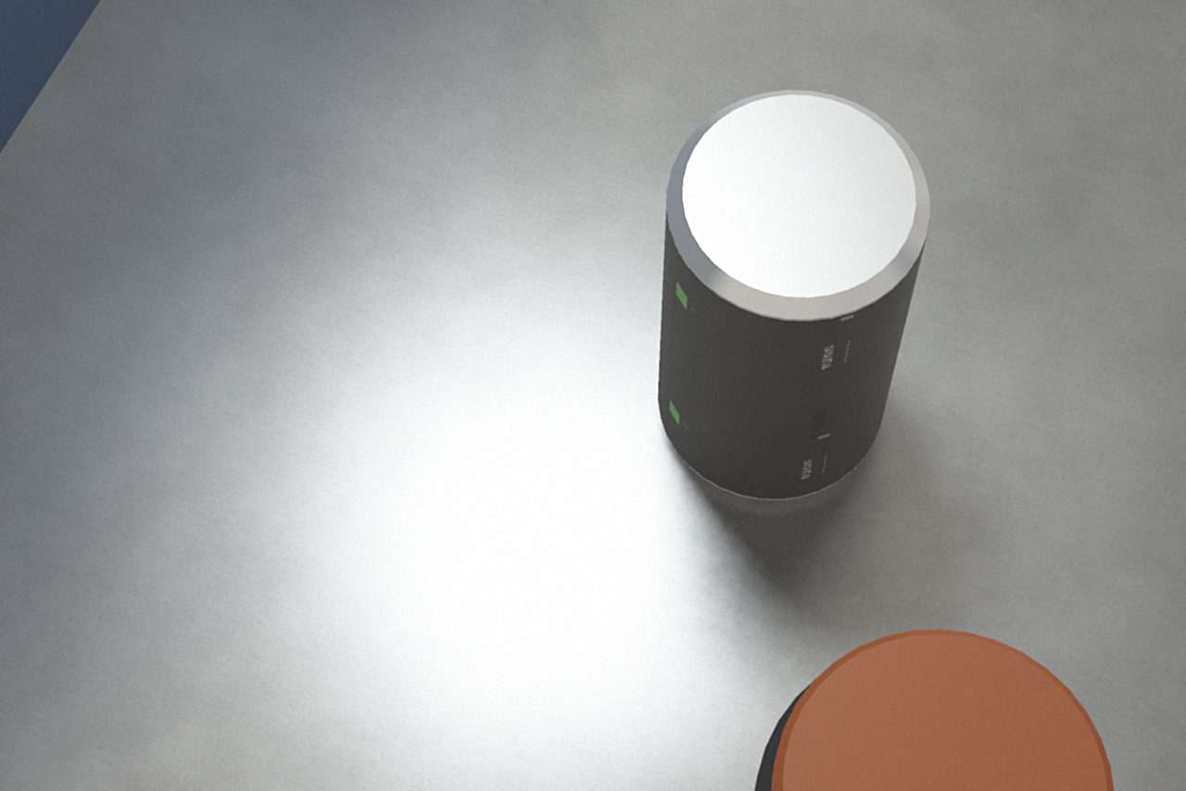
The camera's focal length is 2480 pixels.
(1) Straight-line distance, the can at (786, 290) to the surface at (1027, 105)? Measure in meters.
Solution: 0.20
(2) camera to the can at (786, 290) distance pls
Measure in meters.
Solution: 0.60
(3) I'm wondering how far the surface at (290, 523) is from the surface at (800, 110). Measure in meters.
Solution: 0.20
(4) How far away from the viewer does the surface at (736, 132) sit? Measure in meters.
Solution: 0.62
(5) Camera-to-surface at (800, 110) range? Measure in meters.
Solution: 0.63
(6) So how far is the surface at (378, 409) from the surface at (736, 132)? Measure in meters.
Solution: 0.16
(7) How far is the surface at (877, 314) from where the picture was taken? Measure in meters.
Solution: 0.62
